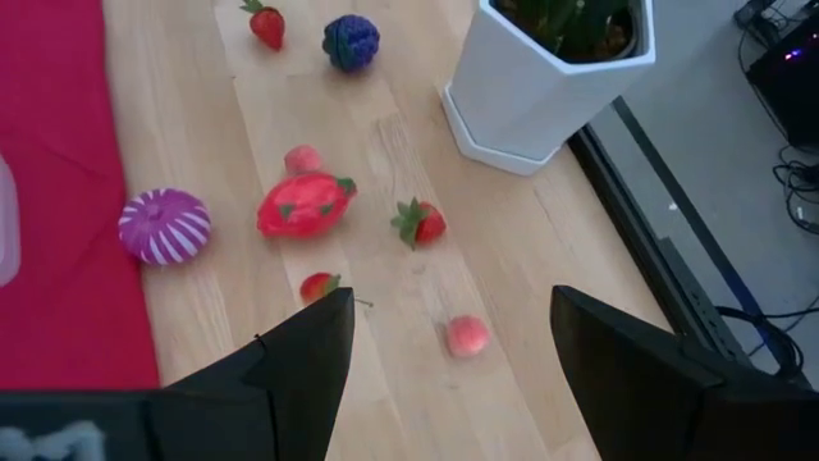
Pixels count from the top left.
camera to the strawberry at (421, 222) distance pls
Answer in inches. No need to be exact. That's 13 in.
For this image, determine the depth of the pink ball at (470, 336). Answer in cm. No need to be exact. It's about 30 cm away.
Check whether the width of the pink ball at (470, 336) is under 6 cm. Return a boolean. True
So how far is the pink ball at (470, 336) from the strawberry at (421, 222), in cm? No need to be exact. About 9 cm.
